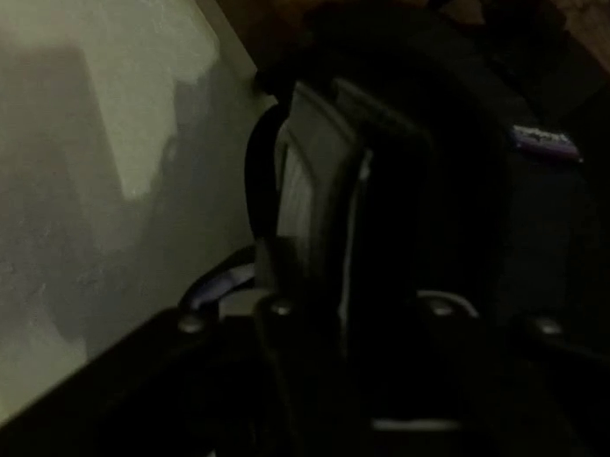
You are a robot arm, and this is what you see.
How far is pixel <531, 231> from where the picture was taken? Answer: ~32 centimetres
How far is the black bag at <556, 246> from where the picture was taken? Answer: ~32 centimetres
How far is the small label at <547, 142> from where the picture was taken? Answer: ~33 centimetres
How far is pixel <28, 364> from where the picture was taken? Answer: ~25 centimetres
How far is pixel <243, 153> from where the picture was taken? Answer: ~51 centimetres
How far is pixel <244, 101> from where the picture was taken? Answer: ~55 centimetres
